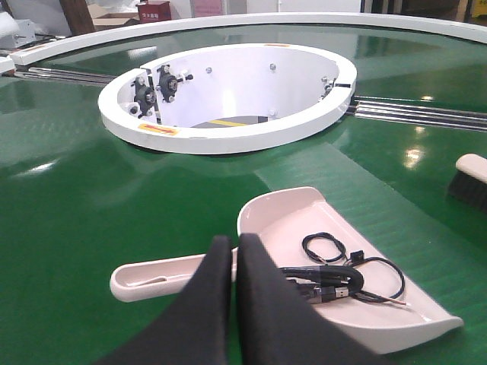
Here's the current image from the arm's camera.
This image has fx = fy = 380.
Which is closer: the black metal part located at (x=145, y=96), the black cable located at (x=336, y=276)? the black cable
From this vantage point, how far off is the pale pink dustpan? roughly 19.3 inches
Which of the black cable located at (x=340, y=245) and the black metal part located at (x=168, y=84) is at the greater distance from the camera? the black metal part
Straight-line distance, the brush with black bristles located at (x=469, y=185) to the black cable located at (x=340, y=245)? roughly 7.8 inches
